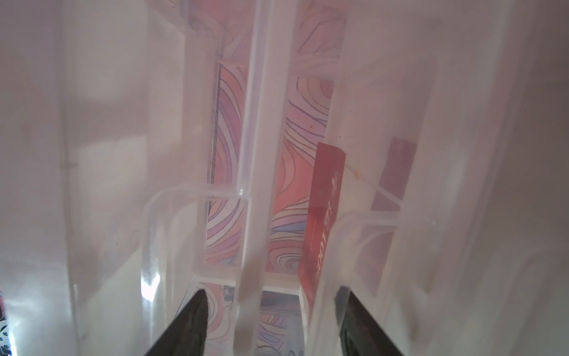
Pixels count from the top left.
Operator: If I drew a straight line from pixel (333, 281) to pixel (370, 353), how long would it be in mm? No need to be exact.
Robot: 30
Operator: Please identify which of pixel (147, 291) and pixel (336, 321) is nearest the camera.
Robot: pixel (336, 321)
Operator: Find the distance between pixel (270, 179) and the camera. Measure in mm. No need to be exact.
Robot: 76
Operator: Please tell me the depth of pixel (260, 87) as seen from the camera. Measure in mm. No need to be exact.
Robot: 71
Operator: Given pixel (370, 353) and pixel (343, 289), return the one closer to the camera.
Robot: pixel (370, 353)
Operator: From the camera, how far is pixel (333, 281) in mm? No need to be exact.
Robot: 96
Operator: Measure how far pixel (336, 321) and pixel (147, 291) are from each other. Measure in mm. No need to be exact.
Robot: 118
